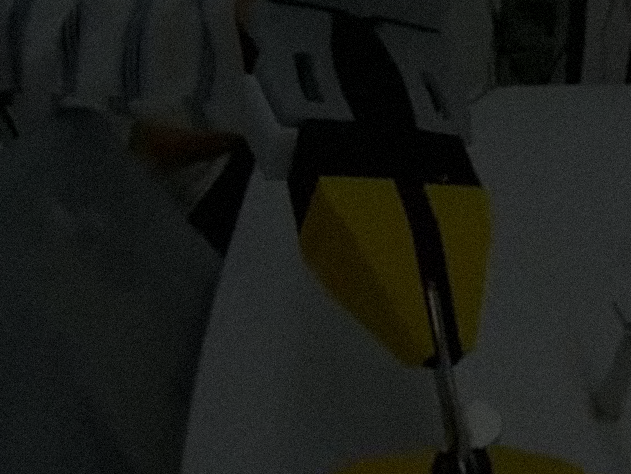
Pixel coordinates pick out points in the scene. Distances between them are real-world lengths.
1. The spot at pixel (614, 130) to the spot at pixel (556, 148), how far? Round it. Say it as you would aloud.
Nine centimetres
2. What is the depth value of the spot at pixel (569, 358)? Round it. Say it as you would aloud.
Twenty-two centimetres
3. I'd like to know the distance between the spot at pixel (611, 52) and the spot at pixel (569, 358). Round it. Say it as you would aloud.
One hundred ninety-seven centimetres
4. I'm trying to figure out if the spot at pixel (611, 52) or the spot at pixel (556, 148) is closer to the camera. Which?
The spot at pixel (556, 148)
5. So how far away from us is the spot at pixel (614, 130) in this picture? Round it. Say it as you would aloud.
Forty-one centimetres
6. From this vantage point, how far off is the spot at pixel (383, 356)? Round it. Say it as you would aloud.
Twenty-five centimetres
